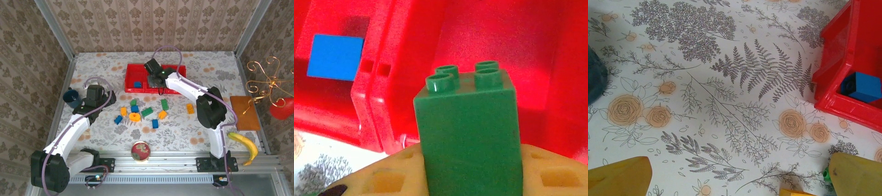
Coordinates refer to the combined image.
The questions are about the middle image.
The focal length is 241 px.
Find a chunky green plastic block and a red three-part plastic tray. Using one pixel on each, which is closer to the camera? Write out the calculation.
Chunky green plastic block: at (470, 136), depth ~ 7.3 cm
Red three-part plastic tray: at (383, 102), depth ~ 12.5 cm
Compare the depths: 7.3 < 12.5
Answer: chunky green plastic block
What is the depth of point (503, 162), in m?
0.07
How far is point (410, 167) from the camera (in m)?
0.07
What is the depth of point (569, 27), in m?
0.18
